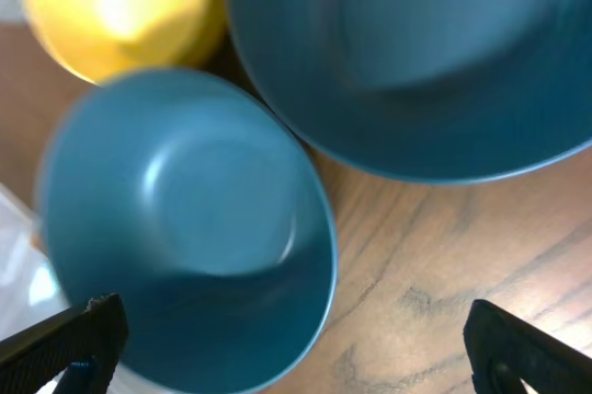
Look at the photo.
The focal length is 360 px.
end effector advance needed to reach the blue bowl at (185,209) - 5.8in
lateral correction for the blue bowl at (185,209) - left
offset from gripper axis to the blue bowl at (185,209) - 2.9in to the left, 1.6in down
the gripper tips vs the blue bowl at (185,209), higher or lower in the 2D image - lower
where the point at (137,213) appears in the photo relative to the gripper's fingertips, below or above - above
